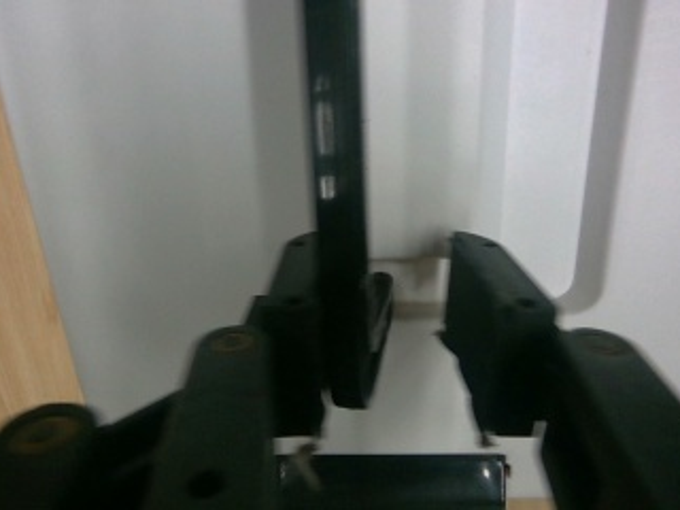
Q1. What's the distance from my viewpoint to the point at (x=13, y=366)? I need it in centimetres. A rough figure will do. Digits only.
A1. 31

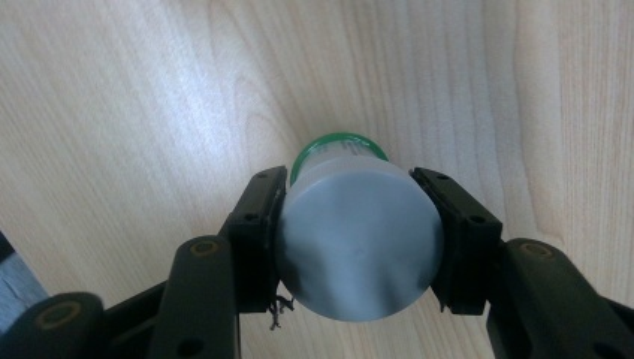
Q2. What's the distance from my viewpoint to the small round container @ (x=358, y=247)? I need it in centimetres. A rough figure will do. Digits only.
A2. 8

